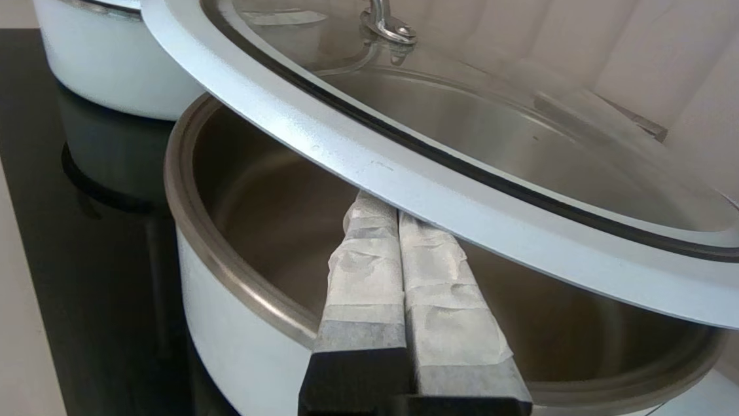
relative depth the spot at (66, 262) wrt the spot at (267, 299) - 13.2 cm.
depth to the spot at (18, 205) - 31.0 cm.
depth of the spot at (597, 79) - 38.9 cm.
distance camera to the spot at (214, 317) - 17.7 cm.
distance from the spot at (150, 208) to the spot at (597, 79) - 40.8 cm.
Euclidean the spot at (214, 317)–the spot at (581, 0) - 41.1 cm.
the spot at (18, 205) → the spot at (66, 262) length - 7.9 cm.
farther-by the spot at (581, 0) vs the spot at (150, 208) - 5.3 cm.
